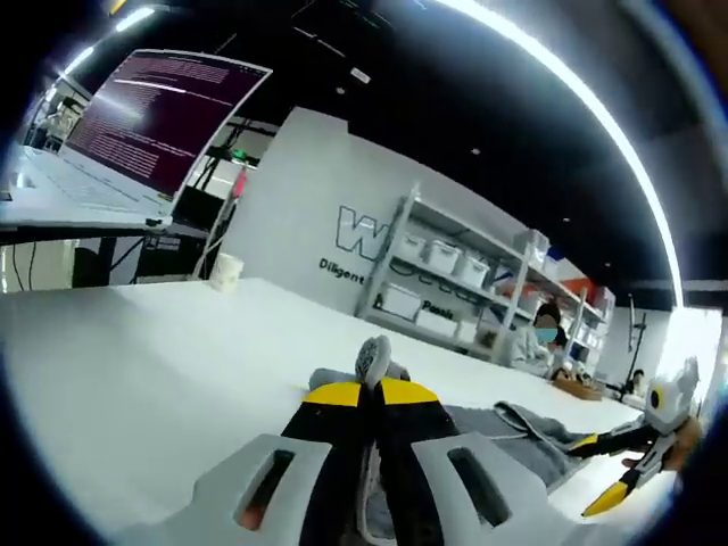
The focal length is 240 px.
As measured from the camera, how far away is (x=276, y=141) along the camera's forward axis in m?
2.44

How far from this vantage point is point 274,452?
0.168 ft

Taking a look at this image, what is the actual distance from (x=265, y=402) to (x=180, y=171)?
0.27 meters

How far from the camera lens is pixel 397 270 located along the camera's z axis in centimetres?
277.5

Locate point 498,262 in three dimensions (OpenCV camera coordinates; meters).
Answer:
(1.756, -0.138, 2.935)

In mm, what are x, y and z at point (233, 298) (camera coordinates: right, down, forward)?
(-318, 62, 506)

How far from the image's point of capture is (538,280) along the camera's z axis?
269.4 centimetres

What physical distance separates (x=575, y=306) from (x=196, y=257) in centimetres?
518.1

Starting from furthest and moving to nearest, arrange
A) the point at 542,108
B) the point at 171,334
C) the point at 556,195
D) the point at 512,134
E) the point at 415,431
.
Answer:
the point at 556,195, the point at 512,134, the point at 542,108, the point at 171,334, the point at 415,431

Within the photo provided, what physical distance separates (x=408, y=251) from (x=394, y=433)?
7.611 feet

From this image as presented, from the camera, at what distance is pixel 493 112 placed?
63.34 inches

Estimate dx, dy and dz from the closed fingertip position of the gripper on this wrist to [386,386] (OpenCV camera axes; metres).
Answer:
(0.010, -0.002, -0.029)

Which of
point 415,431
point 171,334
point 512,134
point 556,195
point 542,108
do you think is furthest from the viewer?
point 556,195

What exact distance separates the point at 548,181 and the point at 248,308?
3046 millimetres

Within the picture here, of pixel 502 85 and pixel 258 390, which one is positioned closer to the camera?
pixel 258 390

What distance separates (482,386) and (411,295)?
184.4cm

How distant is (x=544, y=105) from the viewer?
3.965 feet

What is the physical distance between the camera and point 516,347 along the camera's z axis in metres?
1.39

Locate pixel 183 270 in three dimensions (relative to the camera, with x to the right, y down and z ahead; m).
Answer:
(-1.812, -0.022, 1.865)

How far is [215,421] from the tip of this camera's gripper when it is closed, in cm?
14.1

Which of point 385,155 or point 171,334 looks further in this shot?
point 385,155

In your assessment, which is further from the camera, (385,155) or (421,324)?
(385,155)

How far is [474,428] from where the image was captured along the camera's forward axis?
0.28 m

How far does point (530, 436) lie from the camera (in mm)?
274

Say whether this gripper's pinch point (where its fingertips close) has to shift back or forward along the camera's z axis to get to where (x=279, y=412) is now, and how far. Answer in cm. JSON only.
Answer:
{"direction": "forward", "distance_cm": 7.4}

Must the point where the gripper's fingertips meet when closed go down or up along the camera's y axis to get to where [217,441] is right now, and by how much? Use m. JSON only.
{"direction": "down", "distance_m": 0.075}

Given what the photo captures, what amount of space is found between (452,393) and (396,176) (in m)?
2.75
